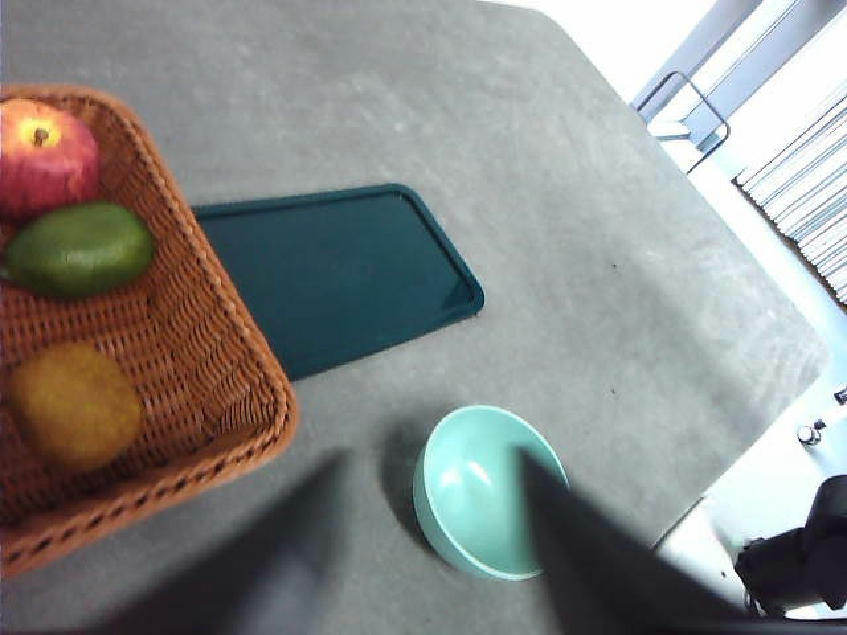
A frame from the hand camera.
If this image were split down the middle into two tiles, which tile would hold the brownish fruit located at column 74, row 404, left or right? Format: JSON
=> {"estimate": "left"}
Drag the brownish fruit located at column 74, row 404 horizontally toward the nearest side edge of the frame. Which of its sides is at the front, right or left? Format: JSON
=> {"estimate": "left"}
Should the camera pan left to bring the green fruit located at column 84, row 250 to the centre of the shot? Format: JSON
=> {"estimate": "yes"}
